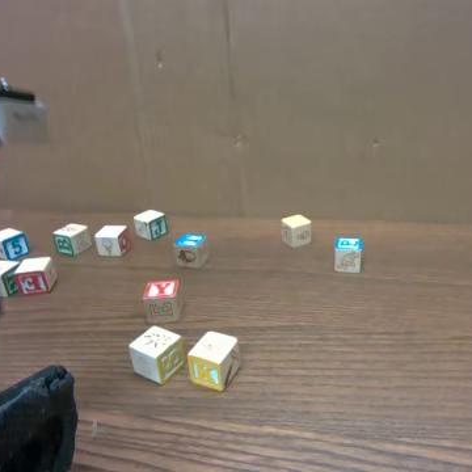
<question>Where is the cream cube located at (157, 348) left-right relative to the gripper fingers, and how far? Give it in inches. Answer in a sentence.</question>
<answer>The left/right gap between the gripper fingers and the cream cube located at (157, 348) measures 4.4 in to the left.</answer>
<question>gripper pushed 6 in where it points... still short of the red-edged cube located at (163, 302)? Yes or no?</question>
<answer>Yes</answer>
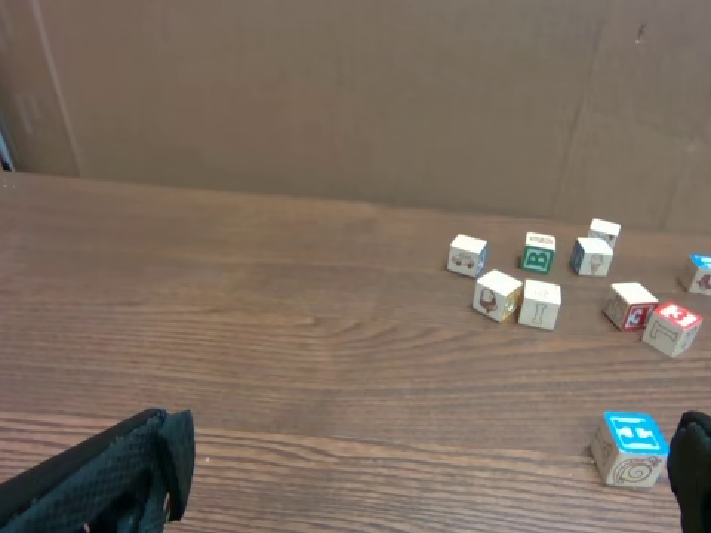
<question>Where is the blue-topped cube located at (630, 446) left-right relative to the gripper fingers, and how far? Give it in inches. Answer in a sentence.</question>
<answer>The left/right gap between the gripper fingers and the blue-topped cube located at (630, 446) measures 4.9 in to the right.</answer>
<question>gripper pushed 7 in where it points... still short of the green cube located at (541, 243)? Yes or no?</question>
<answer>Yes</answer>
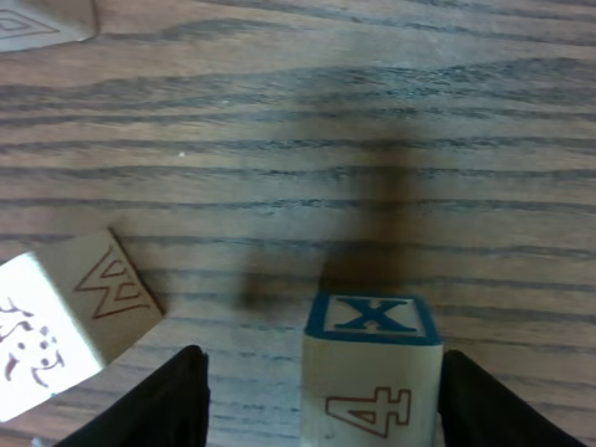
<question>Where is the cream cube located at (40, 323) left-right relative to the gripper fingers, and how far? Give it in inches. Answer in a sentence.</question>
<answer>The left/right gap between the gripper fingers and the cream cube located at (40, 323) measures 2.5 in to the left.</answer>
